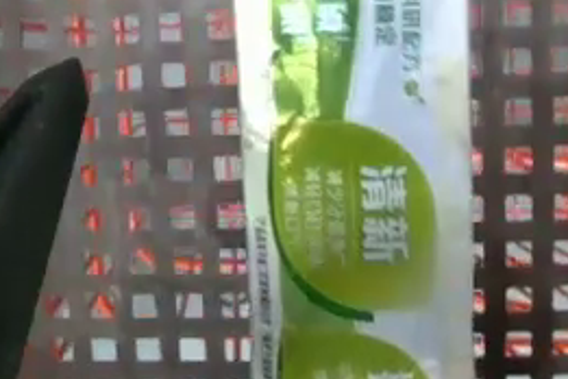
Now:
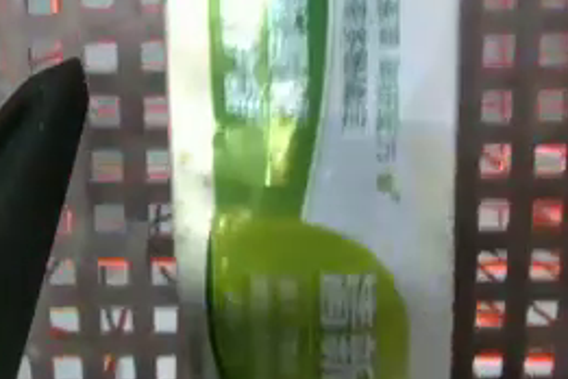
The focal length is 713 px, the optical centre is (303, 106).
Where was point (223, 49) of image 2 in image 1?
out of view
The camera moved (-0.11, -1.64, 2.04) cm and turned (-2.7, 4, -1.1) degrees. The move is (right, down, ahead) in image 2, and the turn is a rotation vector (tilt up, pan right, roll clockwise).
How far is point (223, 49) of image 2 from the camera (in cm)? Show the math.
In image 1: out of view, so can't triangulate
Depth ≈ 8.8 cm
